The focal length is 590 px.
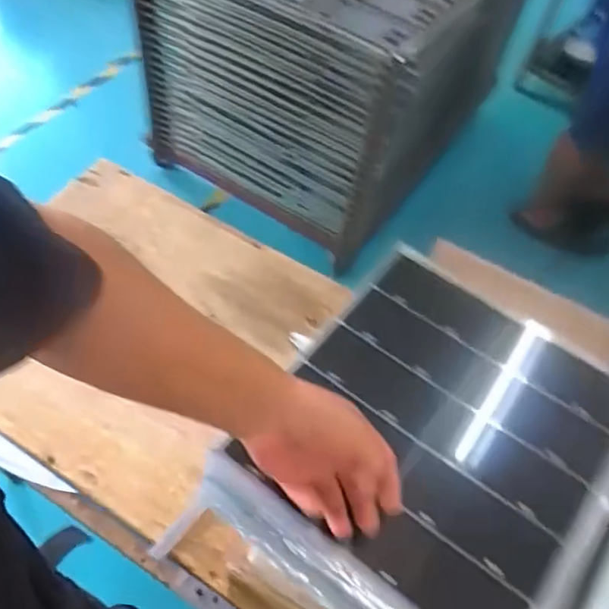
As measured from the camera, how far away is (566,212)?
185.7 cm

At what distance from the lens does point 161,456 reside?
2.549ft

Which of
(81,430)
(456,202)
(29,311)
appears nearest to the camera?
(29,311)

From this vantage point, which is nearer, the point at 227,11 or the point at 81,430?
the point at 81,430

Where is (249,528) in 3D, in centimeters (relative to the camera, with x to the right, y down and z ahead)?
(-4.9, 19.7, 50.1)

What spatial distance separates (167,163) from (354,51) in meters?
0.742

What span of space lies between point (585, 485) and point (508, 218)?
1532mm

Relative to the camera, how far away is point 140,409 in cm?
79.5

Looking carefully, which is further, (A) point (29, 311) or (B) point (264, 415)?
(B) point (264, 415)

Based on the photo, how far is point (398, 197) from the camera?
1.507m

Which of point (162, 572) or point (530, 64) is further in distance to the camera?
point (530, 64)

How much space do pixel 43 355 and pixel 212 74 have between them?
48.52 inches

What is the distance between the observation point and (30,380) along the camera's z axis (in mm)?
753

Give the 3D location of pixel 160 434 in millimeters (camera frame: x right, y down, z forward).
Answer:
(-200, 181, 793)

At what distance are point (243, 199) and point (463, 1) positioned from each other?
70.4 centimetres

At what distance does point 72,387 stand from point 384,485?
0.496m

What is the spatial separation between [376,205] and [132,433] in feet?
2.946

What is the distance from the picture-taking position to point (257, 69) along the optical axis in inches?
54.02

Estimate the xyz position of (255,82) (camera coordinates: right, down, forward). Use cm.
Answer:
(-11.6, -51.4, 140.0)

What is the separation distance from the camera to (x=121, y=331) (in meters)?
0.381

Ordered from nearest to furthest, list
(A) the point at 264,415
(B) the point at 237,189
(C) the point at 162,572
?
(A) the point at 264,415 → (C) the point at 162,572 → (B) the point at 237,189

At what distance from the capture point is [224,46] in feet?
4.524

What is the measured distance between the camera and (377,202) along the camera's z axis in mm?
1460
